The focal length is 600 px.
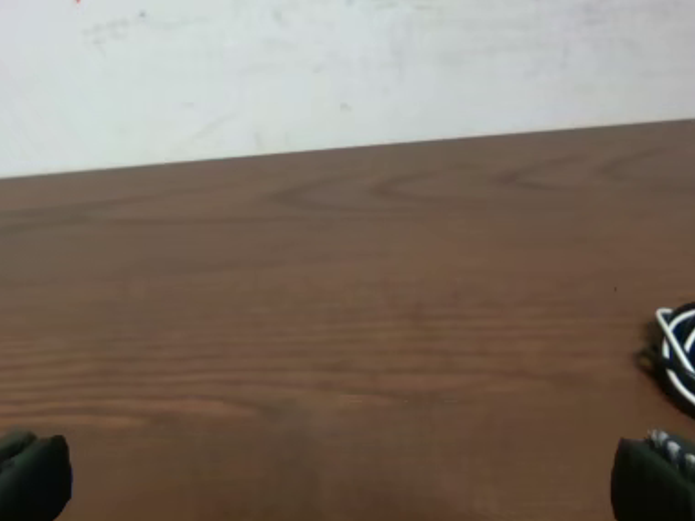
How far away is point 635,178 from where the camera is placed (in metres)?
0.515

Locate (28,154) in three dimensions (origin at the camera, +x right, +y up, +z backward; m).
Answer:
(-0.322, 0.107, -0.593)

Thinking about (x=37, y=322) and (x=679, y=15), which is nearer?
(x=37, y=322)

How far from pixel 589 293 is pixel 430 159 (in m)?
0.233

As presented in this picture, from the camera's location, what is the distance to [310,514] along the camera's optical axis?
0.874ft

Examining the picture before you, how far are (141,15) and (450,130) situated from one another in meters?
0.313

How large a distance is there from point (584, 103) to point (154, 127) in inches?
16.99

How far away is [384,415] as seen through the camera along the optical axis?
0.312m

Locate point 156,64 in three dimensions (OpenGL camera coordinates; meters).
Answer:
(-0.179, 0.183, -0.552)

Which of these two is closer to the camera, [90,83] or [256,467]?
[256,467]

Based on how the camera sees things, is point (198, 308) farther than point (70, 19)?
No

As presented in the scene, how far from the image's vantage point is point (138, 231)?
494mm

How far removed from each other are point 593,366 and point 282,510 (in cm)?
18.6

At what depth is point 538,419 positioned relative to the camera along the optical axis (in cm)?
30.3

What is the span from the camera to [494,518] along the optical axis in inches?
10.21

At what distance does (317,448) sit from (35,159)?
1.532ft

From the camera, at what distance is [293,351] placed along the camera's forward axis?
0.357 meters

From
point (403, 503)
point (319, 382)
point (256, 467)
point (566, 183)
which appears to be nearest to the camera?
point (403, 503)

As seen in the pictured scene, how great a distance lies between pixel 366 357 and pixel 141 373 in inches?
5.23

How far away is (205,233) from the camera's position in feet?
1.587

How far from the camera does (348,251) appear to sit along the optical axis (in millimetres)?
446

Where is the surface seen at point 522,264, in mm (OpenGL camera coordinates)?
(122, -3, -417)

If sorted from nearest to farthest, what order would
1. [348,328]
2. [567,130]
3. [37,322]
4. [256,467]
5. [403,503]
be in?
[403,503]
[256,467]
[348,328]
[37,322]
[567,130]
